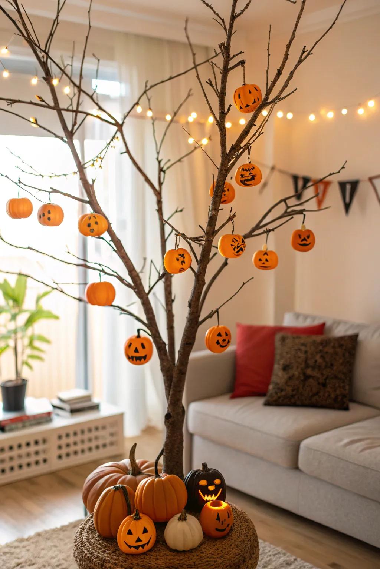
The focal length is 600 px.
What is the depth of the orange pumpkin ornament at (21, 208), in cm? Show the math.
Endpoints: (5, 208), (32, 208)
Actual size ≈ 8.6 cm
Apparent size = 32 - 5 = 27 px
Distance = focal length · actual size / apparent size = 600 · 8.6 / 27 = 191.1 cm
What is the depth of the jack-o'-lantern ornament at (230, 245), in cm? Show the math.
Endpoints: (217, 246), (245, 246)
Actual size ≈ 8.1 cm
Apparent size = 245 - 217 = 28 px
Distance = focal length · actual size / apparent size = 600 · 8.1 / 28 = 173.6 cm
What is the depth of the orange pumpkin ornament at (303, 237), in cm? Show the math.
Endpoints: (303, 225), (303, 252)
Actual size ≈ 9.1 cm
Apparent size = 252 - 225 = 27 px
Distance = focal length · actual size / apparent size = 600 · 9.1 / 27 = 202.2 cm
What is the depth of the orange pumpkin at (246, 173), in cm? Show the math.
Endpoints: (234, 175), (262, 175)
Actual size ≈ 8.4 cm
Apparent size = 262 - 234 = 28 px
Distance = focal length · actual size / apparent size = 600 · 8.4 / 28 = 180.0 cm
